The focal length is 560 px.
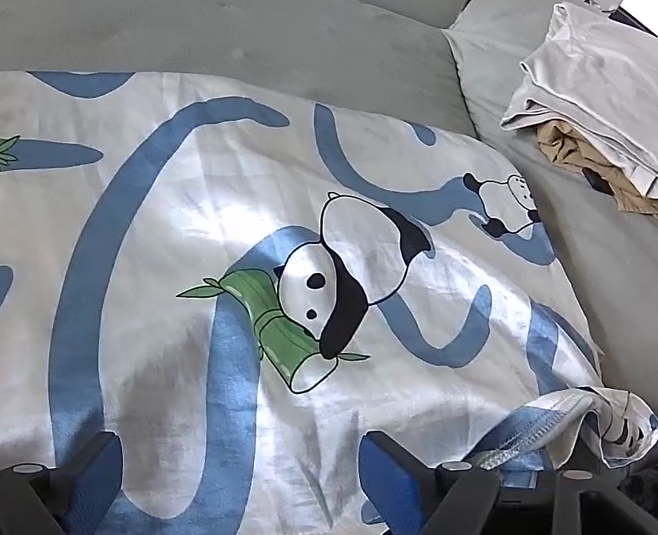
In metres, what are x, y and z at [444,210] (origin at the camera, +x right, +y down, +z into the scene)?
(0.073, -0.036, 0.341)

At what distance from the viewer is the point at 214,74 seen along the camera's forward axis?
36.9 centimetres

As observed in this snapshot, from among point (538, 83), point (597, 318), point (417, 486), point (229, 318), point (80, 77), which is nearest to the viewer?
point (417, 486)

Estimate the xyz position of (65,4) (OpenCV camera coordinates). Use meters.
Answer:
(-0.197, -0.212, 0.363)

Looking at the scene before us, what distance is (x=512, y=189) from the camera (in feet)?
1.29

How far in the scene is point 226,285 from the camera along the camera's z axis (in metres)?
0.23

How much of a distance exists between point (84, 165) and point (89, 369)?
0.393 ft

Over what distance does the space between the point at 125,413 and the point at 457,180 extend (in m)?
0.27

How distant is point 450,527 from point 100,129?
272mm

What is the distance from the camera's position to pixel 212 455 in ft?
0.62

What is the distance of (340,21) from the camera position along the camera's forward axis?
1.683 feet

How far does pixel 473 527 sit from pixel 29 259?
20.8cm

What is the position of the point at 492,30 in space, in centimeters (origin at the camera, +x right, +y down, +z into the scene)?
(19.8, -27.4, 58.2)

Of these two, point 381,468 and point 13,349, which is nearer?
point 381,468

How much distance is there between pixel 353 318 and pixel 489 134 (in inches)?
12.32

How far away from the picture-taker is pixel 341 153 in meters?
0.34

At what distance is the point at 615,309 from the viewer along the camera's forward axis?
373 mm

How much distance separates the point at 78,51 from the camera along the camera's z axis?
331mm

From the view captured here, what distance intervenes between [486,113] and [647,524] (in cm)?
48.4

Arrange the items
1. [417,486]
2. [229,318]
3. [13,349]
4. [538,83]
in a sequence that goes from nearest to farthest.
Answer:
[417,486] → [13,349] → [229,318] → [538,83]

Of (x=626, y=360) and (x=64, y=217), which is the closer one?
(x=64, y=217)

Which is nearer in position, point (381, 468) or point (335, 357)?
point (381, 468)

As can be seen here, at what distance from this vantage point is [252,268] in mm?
243
